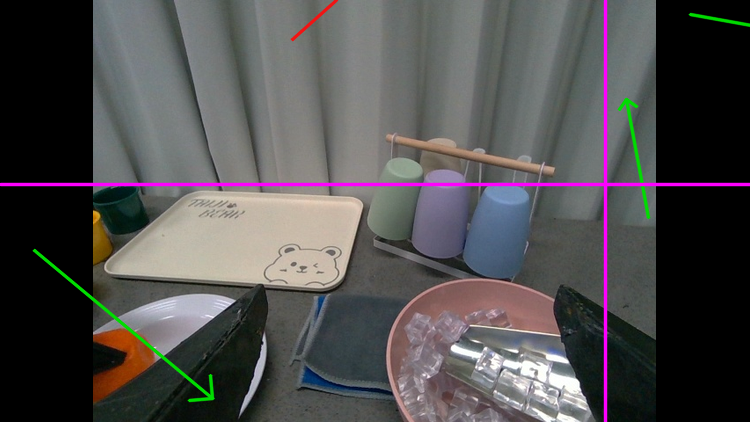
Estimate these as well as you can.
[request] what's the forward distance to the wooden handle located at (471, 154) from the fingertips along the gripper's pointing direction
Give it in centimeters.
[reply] 41.0
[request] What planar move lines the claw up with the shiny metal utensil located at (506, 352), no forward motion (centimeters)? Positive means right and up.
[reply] (+11.0, -19.3)
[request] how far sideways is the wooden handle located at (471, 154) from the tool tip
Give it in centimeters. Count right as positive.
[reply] +13.1
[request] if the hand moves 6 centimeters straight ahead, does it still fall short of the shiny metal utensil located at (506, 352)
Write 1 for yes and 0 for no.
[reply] 1
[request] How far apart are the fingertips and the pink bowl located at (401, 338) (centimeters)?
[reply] 25.1
